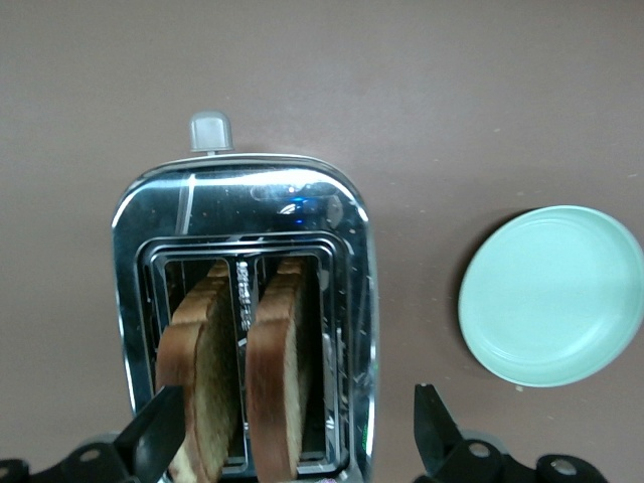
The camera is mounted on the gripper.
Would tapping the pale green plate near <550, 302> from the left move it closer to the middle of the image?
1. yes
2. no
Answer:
2
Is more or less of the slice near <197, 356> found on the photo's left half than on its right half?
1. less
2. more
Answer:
2
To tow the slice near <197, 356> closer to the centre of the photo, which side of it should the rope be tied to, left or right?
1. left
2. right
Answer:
2
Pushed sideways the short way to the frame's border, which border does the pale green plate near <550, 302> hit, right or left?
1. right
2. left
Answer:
1
